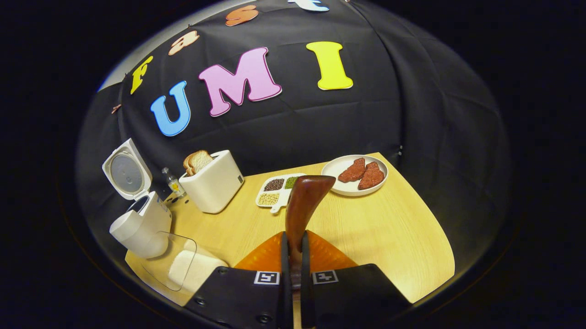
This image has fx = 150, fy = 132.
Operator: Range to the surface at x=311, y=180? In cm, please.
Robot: Depth: 9.8 cm.
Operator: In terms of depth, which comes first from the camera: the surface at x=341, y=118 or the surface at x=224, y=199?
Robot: The surface at x=224, y=199 is closest.
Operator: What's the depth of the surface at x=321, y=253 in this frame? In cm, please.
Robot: Looks like 9.1 cm.
